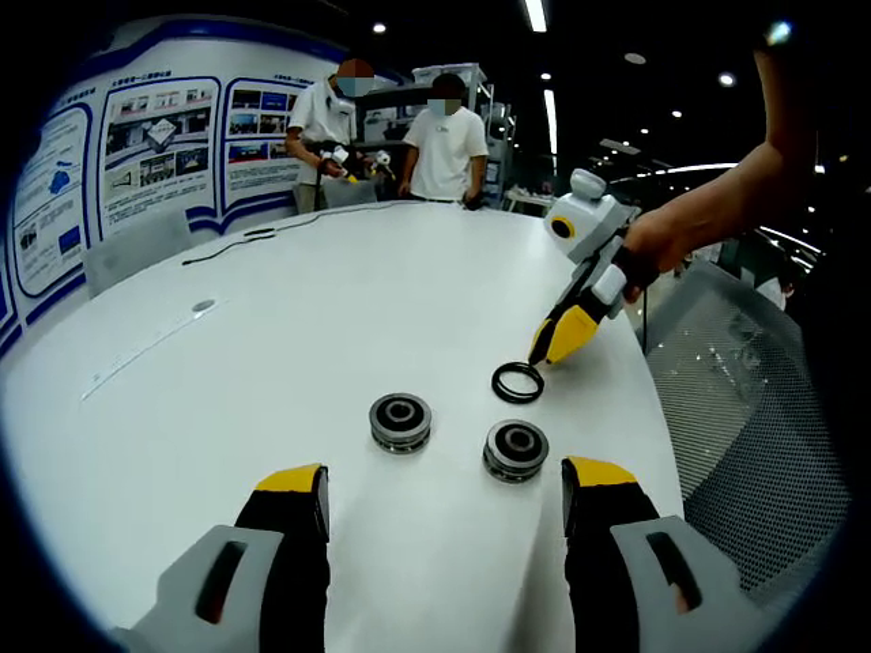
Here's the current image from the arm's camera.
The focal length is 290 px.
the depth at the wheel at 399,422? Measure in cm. 17.6
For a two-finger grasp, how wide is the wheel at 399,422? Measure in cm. 3.9
